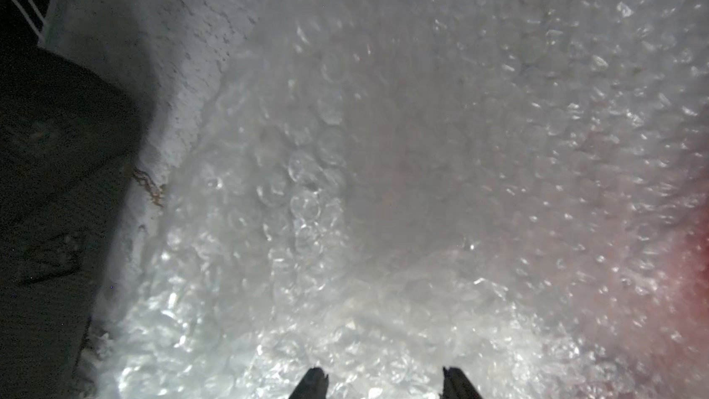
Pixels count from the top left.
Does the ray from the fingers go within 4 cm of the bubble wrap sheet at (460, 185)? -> no
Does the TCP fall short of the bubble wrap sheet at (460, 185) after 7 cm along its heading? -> no
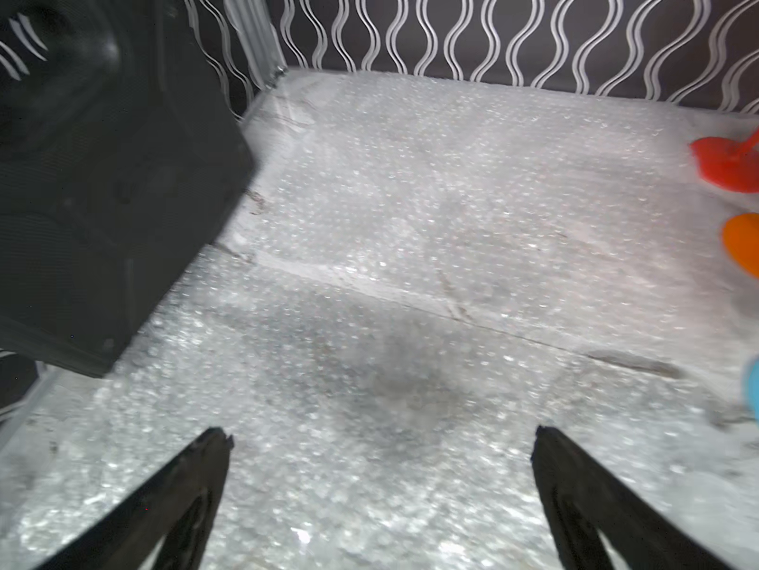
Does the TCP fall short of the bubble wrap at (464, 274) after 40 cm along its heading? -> no
